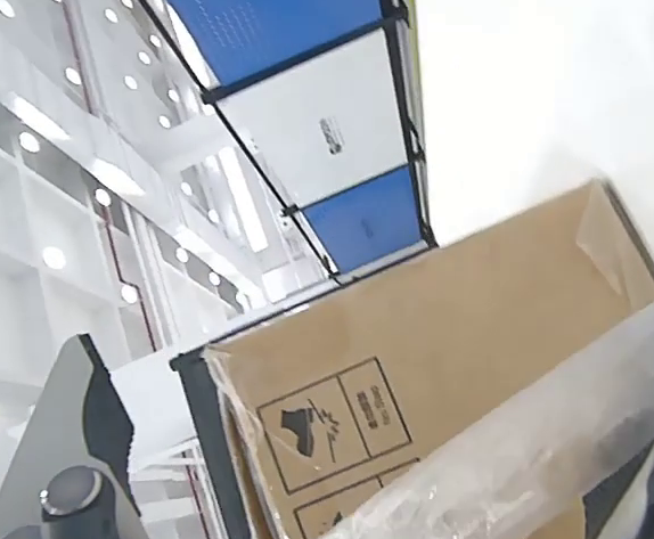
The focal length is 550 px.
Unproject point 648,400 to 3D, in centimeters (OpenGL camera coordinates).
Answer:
(5.1, -2.2, -8.2)

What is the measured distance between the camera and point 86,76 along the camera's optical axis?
18.526 feet

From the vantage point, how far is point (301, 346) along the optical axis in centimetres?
19.7

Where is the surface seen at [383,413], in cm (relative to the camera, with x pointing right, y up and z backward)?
(1.8, -5.2, -18.7)

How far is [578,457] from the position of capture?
91mm

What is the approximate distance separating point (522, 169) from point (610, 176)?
10.2 cm

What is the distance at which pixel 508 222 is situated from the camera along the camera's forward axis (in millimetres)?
195

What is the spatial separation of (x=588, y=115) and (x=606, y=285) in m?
0.060

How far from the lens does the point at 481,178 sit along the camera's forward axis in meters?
0.391

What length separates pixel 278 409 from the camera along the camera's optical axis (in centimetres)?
19.4

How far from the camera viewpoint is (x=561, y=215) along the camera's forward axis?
0.626 feet

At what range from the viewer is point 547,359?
18.1 centimetres

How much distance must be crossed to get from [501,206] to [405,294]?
209 millimetres

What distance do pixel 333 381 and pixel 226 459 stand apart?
78.0 cm

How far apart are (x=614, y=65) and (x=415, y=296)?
9.8 centimetres

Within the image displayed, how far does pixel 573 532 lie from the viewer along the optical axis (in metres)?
0.164

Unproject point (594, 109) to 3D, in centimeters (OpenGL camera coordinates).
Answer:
(9.0, 5.3, -17.9)

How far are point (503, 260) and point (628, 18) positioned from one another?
0.087 metres
